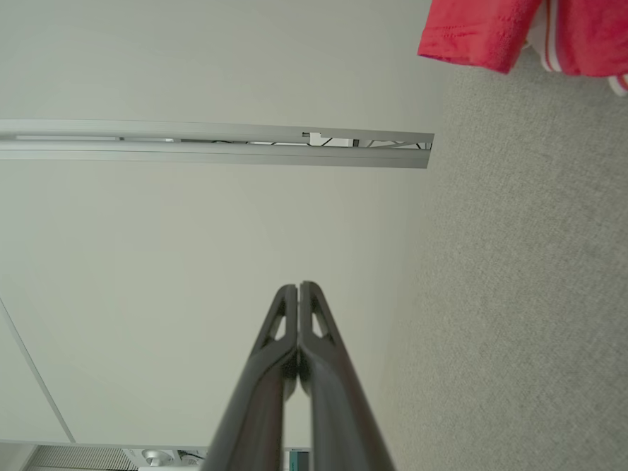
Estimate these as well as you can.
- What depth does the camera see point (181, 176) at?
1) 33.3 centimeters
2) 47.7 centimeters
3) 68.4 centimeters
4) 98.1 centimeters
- 3
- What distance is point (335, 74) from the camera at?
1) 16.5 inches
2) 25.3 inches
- 2
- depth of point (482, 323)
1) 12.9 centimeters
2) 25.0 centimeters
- 2
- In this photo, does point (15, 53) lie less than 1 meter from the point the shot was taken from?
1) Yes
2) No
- 1
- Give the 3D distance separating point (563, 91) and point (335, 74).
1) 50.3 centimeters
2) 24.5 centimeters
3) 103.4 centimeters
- 1
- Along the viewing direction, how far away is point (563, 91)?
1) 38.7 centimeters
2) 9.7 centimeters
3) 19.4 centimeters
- 3
